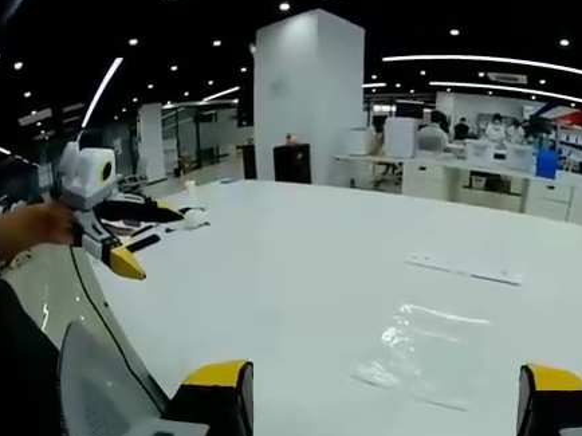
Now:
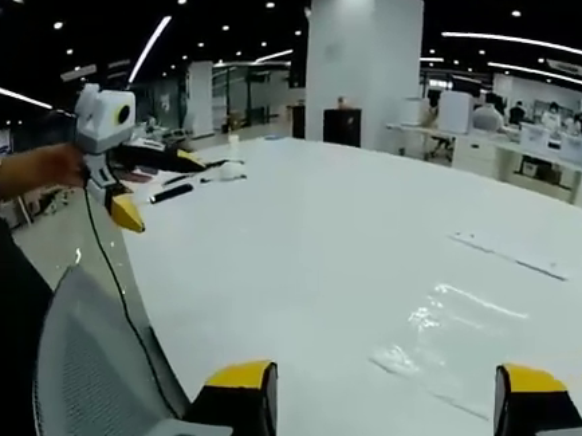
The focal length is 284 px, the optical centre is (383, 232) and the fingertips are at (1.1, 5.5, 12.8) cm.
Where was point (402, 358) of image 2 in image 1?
[380, 371]
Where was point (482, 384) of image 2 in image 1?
[458, 384]
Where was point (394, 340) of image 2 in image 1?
[371, 357]
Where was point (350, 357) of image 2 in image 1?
[332, 376]
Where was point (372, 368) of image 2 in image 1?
[354, 383]
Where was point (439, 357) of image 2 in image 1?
[414, 367]
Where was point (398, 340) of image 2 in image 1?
[375, 356]
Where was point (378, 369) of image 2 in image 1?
[361, 383]
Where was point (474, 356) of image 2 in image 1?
[446, 362]
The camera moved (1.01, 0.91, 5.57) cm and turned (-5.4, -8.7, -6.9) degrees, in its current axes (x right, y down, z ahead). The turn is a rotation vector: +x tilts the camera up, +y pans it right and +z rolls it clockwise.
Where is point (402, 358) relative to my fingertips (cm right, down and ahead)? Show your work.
Same point in image 1: (380, 371)
Lens distortion: too large to triangulate
Estimated depth: about 33.2 cm
Right of the camera: about 2.4 cm
Down from the camera: about 15.9 cm
Offset = (right, down, depth) - fingertips = (2.4, 15.9, 33.2) - (1.1, 5.5, 12.8) = (1.3, 10.4, 20.4) cm
Is that point where the fingertips would close? no
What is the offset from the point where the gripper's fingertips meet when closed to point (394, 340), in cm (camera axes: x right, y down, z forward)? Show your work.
Same point in image 1: (371, 357)
Lens distortion: too large to triangulate
Estimated depth: about 35.9 cm
Right of the camera: about 1.5 cm
Down from the camera: about 14.4 cm
Offset = (right, down, depth) - fingertips = (1.5, 14.4, 35.9) - (1.1, 5.5, 12.8) = (0.4, 8.9, 23.1) cm
Is that point where the fingertips would close? no
